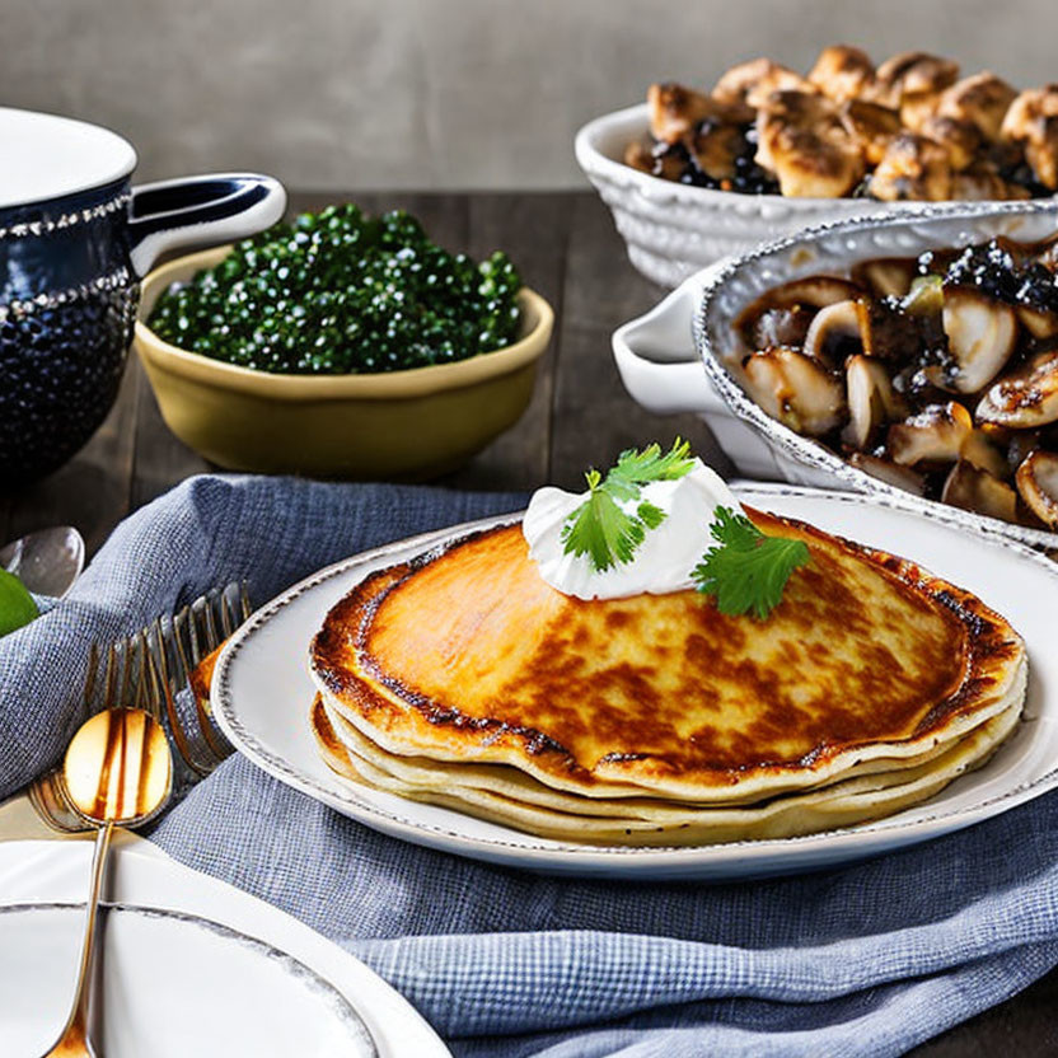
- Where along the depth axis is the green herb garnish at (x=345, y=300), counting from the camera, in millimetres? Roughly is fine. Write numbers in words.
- nine hundred forty-seven millimetres
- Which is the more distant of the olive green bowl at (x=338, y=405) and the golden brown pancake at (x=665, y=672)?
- the olive green bowl
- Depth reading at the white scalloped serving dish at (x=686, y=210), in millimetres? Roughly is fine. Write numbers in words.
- one thousand millimetres
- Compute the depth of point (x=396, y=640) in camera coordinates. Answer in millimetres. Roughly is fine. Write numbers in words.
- seven hundred thirty-nine millimetres
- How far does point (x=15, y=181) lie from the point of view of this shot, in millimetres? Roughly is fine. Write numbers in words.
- nine hundred seventy-nine millimetres
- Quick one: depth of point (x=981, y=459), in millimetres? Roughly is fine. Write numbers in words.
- eight hundred fourteen millimetres
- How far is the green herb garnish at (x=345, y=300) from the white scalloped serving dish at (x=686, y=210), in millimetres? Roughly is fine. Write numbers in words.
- one hundred thirty-three millimetres
